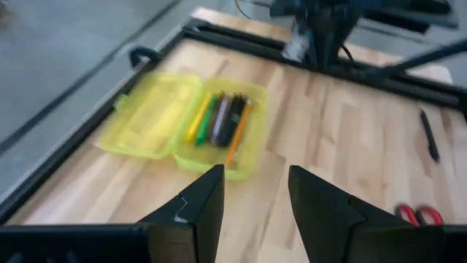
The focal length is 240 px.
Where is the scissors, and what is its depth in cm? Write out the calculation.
Position in the image: (425, 212)
Opposite edges: (394, 213), (441, 216)
Size in pixels = √((441 − 394)² + (216 − 213)²) = 47 px
Real size ≈ 7.4 cm
Depth = focal length × real size / size in pixels = 240 × 7.4 / 47 = 37.8 cm
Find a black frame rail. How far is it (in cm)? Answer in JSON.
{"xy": [387, 79], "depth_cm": 57.6}
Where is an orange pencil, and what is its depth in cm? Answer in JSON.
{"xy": [246, 109], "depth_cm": 50.2}
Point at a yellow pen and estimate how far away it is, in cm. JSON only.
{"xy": [192, 131], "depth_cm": 45.4}
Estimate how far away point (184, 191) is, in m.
0.08
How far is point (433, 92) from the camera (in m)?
0.57
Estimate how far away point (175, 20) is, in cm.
234.5
